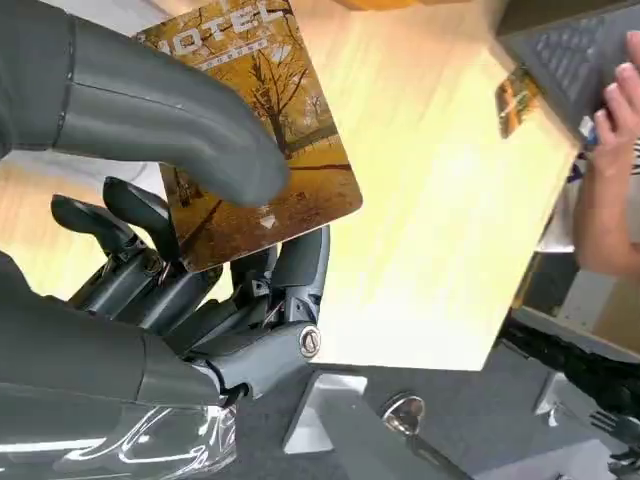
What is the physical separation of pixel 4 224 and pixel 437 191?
33.9cm

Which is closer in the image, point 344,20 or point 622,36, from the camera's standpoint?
point 344,20

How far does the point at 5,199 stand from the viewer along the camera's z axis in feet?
0.661

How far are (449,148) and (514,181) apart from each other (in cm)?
12.7

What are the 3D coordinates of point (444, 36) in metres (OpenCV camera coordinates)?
(0.097, -0.160, 0.350)

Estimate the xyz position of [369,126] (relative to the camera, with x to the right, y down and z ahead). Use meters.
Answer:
(0.036, -0.086, 0.332)

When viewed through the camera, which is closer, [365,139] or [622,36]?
[365,139]

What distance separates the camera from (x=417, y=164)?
381mm

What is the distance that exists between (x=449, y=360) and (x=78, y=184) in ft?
1.435

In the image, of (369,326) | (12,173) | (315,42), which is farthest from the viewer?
(369,326)

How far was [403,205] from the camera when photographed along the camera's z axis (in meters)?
0.383

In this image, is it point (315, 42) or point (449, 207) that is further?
point (449, 207)

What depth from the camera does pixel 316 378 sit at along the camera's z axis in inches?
60.27

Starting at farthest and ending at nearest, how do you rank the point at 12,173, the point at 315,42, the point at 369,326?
the point at 369,326
the point at 315,42
the point at 12,173

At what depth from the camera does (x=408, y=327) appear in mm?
439

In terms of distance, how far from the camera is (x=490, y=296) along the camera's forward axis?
0.537m

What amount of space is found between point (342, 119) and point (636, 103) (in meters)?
0.369

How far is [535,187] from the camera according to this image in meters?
0.518

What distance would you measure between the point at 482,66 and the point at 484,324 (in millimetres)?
304

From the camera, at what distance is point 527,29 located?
0.348 metres

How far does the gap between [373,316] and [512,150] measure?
22.9cm

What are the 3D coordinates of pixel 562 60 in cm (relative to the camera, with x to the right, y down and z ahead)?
(22.8, -17.0, 43.1)

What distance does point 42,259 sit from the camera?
8.65 inches
